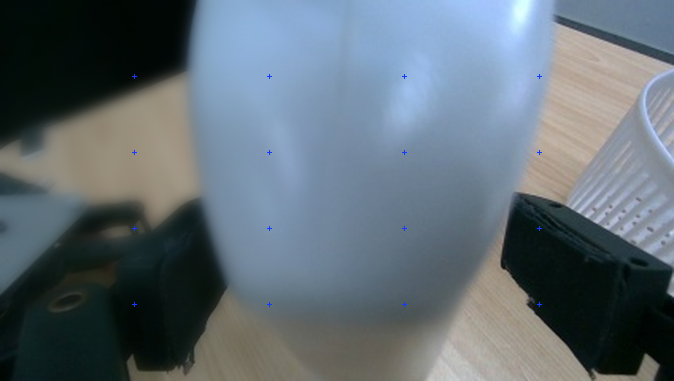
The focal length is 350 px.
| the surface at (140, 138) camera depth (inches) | 13.4 |
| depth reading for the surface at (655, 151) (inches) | 6.4 |
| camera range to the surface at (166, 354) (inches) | 2.6 |
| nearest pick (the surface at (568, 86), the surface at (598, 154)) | surface at (598, 154) |
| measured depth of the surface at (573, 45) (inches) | 15.0 |
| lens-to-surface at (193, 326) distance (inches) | 2.9 |
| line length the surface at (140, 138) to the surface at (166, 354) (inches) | 12.9 |
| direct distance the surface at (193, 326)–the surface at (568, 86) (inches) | 15.4 |
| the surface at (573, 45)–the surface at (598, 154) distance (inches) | 9.6 |
